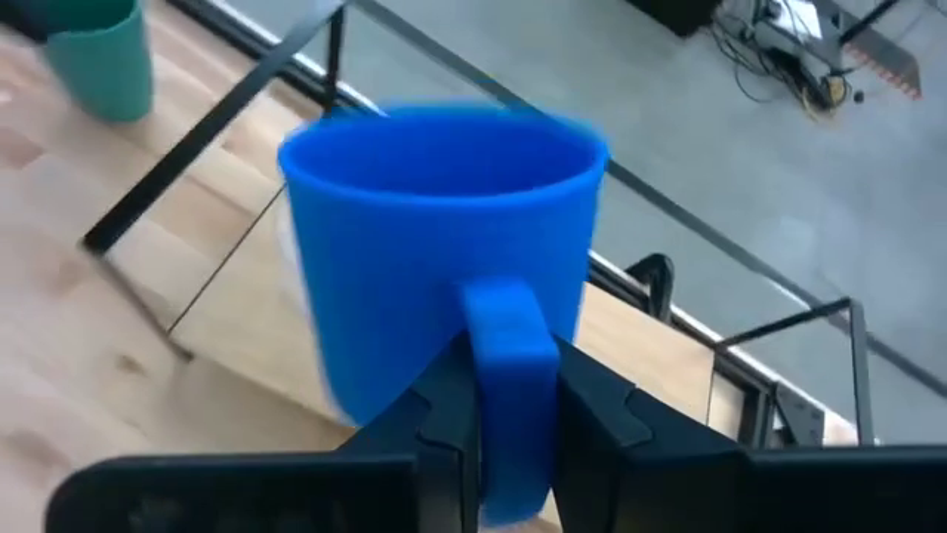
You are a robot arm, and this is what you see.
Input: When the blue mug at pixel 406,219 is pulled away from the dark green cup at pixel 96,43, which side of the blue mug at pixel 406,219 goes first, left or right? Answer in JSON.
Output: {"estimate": "right"}
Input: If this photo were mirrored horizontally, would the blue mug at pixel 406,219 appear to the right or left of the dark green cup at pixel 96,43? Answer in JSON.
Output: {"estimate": "left"}
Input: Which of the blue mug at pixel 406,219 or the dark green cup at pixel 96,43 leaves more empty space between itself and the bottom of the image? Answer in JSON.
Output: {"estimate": "the dark green cup"}
